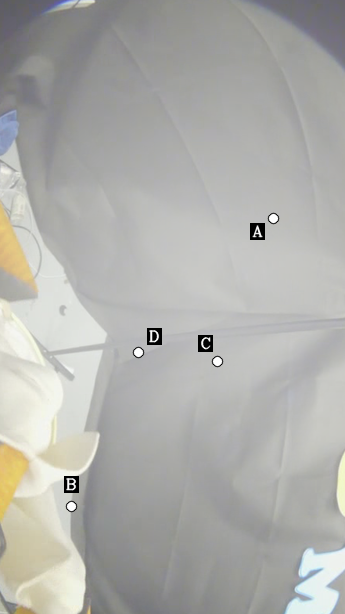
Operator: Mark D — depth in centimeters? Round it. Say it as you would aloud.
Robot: ninety-nine centimetres
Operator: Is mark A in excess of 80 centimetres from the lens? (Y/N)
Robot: N
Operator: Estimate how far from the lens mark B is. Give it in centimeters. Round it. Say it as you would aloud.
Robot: sixty-two centimetres
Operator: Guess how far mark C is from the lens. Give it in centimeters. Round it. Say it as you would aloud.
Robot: eighty-four centimetres
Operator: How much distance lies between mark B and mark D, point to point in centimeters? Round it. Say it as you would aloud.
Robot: sixty-nine centimetres
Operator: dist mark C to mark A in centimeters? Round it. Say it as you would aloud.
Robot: fifty-two centimetres
